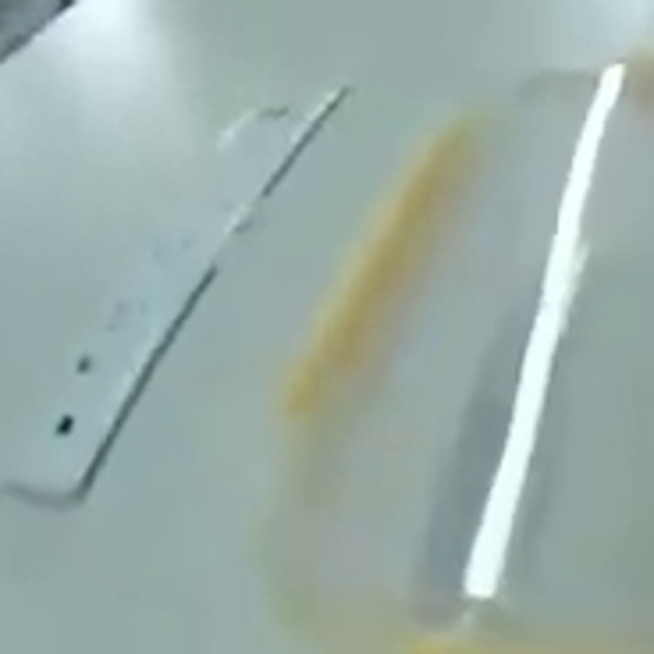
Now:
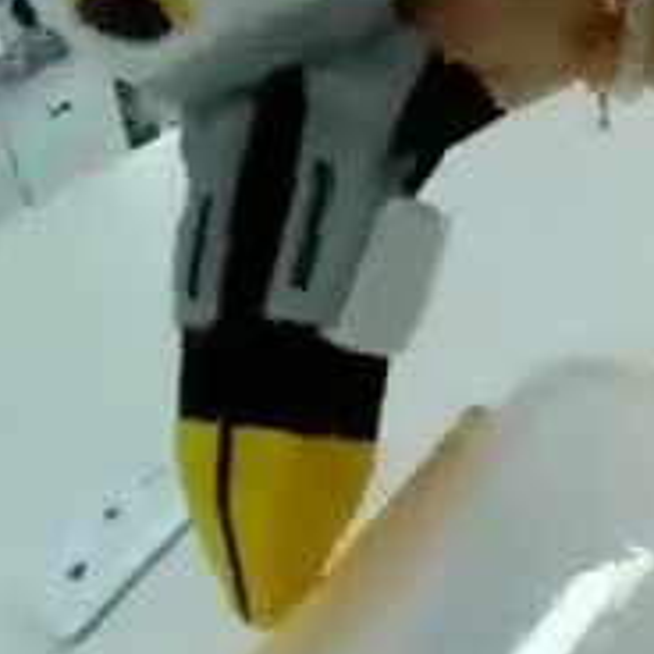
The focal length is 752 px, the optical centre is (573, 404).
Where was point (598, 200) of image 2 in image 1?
[472, 3]
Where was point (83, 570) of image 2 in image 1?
[71, 422]
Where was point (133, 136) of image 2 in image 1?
out of view
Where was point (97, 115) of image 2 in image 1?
out of view
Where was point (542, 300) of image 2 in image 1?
[447, 87]
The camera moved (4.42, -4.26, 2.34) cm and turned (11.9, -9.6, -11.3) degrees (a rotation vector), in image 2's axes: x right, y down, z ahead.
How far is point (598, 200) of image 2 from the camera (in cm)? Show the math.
In image 1: (472, 3)
Lens distortion: too large to triangulate
Depth: about 52.2 cm
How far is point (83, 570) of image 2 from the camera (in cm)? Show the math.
In image 1: (71, 422)
Lens distortion: too large to triangulate
Depth: about 26.8 cm
